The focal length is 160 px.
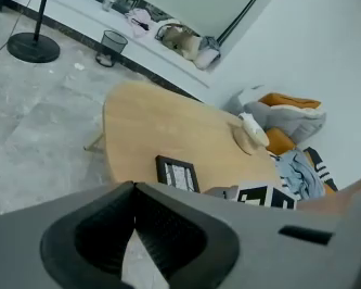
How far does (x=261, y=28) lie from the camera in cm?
123.8

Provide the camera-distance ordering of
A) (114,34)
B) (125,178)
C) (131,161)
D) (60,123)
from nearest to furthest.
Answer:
1. (125,178)
2. (131,161)
3. (60,123)
4. (114,34)

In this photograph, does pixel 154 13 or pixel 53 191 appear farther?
pixel 154 13

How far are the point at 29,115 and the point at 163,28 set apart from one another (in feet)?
4.066

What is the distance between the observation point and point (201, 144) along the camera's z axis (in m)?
0.550

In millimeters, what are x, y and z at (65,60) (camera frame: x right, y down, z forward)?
(-826, -600, 884)

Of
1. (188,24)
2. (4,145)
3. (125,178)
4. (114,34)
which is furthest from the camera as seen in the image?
(188,24)

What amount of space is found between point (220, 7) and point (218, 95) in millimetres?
882

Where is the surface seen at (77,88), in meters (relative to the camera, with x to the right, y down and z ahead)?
(-0.646, -0.339, 0.851)

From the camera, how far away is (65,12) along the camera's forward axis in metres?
0.859

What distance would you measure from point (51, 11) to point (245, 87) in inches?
81.40

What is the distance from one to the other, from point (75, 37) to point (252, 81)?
1.838 m

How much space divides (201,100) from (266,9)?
42.39 inches

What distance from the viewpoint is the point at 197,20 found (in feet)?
4.348

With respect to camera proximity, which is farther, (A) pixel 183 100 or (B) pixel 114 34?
(B) pixel 114 34

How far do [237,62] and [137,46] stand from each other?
96.9 centimetres

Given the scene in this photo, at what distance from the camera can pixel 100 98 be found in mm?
949

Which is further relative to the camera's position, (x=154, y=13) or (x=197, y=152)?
(x=154, y=13)

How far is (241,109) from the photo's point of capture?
1.462 m

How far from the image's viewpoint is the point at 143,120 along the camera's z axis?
0.427 m

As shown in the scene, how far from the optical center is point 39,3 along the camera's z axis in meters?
0.723

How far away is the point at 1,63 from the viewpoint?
0.496m

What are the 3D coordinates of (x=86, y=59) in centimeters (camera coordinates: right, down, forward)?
(-75.3, -68.7, 105.5)
